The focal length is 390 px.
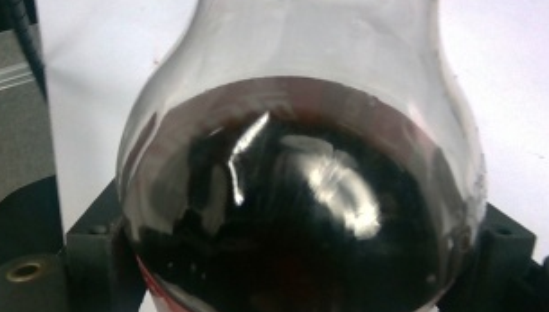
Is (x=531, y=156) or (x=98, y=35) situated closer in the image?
(x=531, y=156)

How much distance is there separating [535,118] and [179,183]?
257mm

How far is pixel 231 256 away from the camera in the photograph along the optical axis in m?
0.060

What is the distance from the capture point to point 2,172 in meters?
1.064

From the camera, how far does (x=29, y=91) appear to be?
1249 mm

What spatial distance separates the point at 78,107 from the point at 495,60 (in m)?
0.292

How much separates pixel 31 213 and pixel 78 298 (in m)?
0.314

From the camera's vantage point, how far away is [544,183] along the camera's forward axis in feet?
0.738

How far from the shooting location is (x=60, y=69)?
29.2 centimetres

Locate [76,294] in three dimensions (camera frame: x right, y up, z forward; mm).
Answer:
(-36, -25, 67)

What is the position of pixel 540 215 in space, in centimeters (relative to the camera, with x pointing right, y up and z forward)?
(13.8, -3.1, 21.4)

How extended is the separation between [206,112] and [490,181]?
207 millimetres

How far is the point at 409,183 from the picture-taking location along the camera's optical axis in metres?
0.064

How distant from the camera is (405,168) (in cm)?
6.4

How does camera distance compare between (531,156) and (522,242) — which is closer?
(522,242)

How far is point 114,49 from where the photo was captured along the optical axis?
0.991ft

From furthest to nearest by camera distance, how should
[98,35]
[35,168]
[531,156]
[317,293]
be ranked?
[35,168], [98,35], [531,156], [317,293]

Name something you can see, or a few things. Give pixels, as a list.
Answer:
- clear cola bottle (292, 222)
